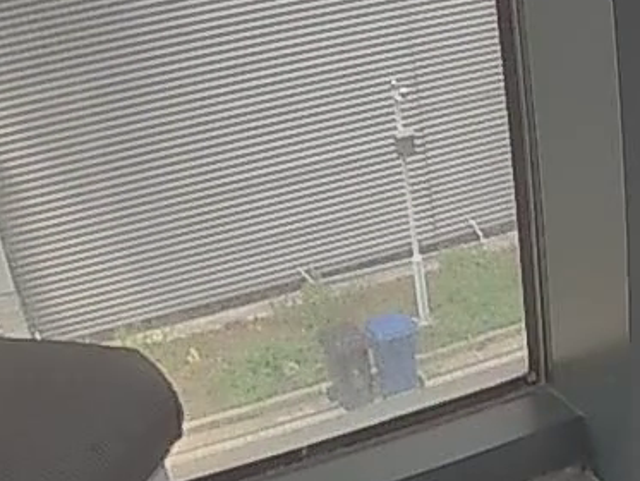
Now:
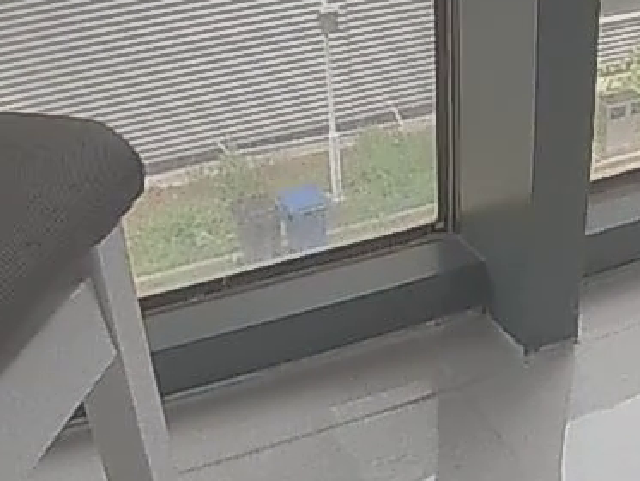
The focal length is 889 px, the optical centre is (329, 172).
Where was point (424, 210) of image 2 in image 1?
[515, 349]
